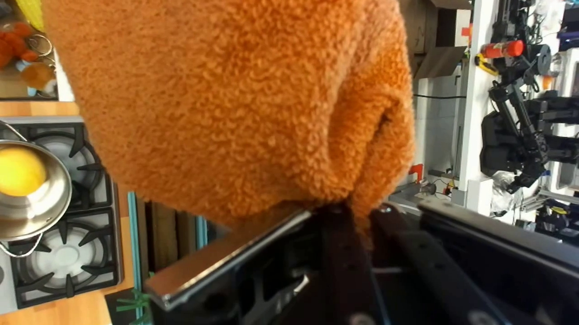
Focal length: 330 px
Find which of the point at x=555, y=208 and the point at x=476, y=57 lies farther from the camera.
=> the point at x=555, y=208
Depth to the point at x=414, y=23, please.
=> 1.44 meters
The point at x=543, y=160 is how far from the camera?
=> 1.04 meters
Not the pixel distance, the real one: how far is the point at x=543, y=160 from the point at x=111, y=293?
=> 1.22 meters
